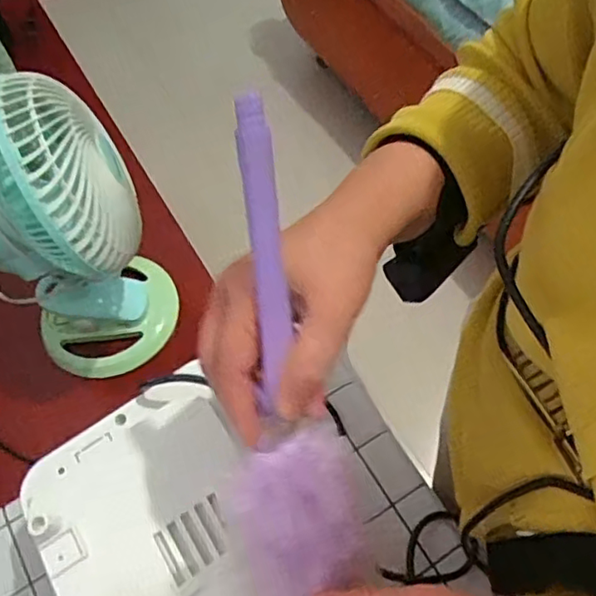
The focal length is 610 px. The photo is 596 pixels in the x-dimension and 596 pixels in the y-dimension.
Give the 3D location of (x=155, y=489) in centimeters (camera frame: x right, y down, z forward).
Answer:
(-10.1, 13.6, 44.2)

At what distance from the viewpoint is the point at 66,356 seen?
799 mm

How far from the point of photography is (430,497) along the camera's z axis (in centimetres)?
55.1

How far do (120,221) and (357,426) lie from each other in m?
0.31

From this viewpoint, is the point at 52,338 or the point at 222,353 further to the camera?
the point at 52,338

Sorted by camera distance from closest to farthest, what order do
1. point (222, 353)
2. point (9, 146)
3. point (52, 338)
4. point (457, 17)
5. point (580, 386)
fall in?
1. point (580, 386)
2. point (222, 353)
3. point (9, 146)
4. point (52, 338)
5. point (457, 17)

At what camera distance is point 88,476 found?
45.4cm

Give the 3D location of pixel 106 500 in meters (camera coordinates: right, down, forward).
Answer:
(-0.136, 0.144, 0.444)

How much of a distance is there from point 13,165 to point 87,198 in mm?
67

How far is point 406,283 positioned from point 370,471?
23.6cm

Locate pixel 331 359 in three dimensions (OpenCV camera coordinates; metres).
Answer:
(0.017, 0.031, 0.307)

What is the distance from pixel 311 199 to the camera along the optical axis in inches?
99.70

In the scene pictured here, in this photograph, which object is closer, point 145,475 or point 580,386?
point 580,386

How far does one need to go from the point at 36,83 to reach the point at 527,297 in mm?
505

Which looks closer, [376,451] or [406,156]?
[406,156]

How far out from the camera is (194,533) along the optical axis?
0.43m

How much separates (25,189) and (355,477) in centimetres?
38.5

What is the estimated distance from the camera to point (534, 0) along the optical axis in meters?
0.35

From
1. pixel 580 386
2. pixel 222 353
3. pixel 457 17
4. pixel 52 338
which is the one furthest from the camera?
pixel 457 17

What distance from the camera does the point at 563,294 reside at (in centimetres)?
26.2

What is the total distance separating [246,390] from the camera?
0.32 meters

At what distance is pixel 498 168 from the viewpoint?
1.210ft

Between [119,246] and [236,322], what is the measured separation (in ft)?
1.13
